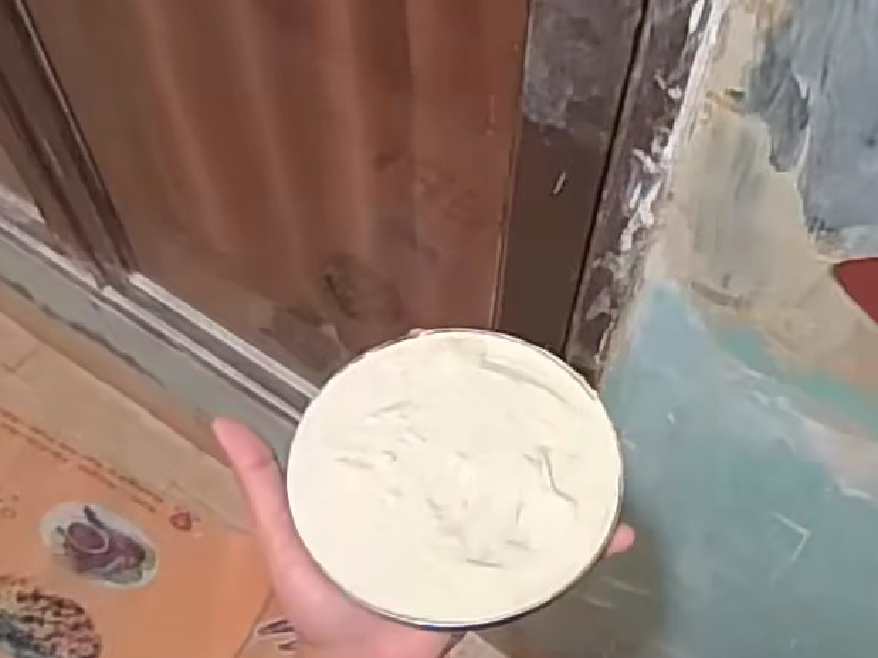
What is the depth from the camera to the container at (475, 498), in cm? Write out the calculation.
Edges: (285, 479), (624, 479)
True span across the line of sight ≈ 15.8 cm
Span in pixels = 624 - 285 = 339 px
Focal length ≈ 940 px
Distance = focal length · true span / span in pixels = 940 · 15.8 / 339 = 43.8 cm
